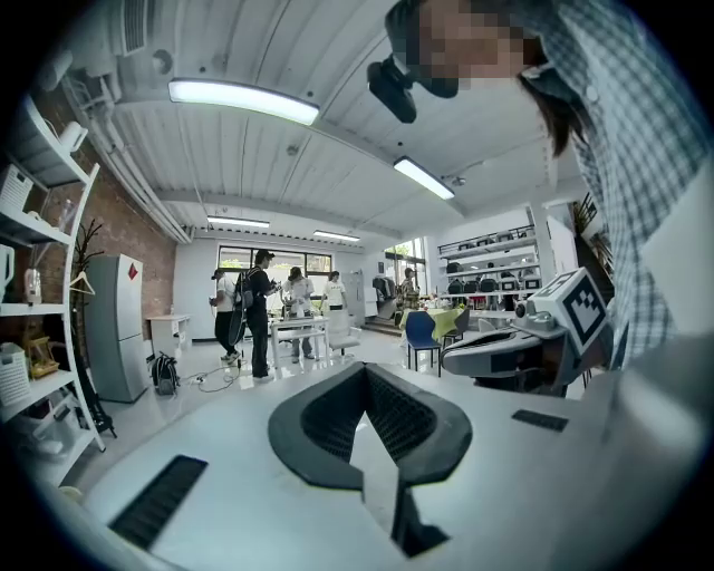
Out of the point at column 368, row 238 and the point at column 334, row 186, closest to the camera is the point at column 334, row 186.
As for the point at column 259, row 258 and the point at column 318, row 252, the farther away is the point at column 318, row 252.
Seen from the camera, the point at column 241, row 204 lies at a depth of 2.40 metres.
The point at column 259, row 258 and the point at column 282, row 136 sit about 1.53 metres from each other.
As the crow flies, the point at column 334, row 186 to the point at column 241, row 204 is 1.64 metres.
The camera is separated from the point at column 221, row 358 by 2.30 metres.
